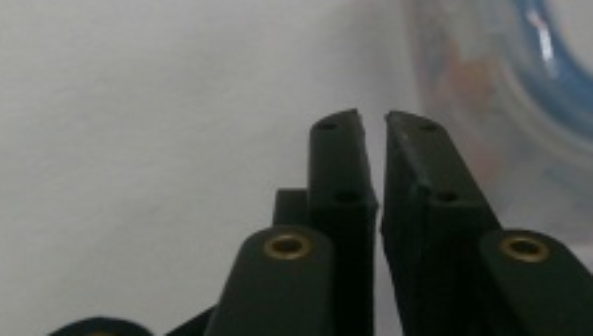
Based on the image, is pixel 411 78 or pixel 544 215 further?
pixel 411 78

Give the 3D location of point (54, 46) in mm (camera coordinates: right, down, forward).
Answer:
(-64, -32, 156)

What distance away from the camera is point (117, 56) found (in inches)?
6.13

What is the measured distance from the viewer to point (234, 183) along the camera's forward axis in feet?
0.459

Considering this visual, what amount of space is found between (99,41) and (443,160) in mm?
106

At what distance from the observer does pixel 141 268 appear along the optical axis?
12.8 centimetres

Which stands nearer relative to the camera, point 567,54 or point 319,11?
point 567,54

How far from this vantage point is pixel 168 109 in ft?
0.489

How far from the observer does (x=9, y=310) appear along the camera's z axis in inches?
4.82

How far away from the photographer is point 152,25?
0.162 m

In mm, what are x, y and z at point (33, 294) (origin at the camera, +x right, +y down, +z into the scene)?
(-56, 27, 124)

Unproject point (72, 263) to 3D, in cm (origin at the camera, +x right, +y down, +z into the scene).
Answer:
(-4.9, 2.1, 12.8)

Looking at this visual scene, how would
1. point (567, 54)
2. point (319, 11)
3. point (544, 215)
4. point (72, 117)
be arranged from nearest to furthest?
1. point (567, 54)
2. point (544, 215)
3. point (72, 117)
4. point (319, 11)

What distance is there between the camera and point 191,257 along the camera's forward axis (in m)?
0.130

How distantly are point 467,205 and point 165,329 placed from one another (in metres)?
0.073

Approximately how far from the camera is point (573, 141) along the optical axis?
81 millimetres

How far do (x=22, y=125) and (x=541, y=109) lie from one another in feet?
0.394

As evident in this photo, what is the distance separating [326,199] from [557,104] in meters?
0.036

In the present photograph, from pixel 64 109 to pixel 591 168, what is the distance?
0.121 m

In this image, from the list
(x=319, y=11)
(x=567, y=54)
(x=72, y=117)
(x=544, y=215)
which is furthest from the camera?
(x=319, y=11)

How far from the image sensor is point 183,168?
14.1 cm

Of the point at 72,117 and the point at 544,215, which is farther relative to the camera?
the point at 72,117
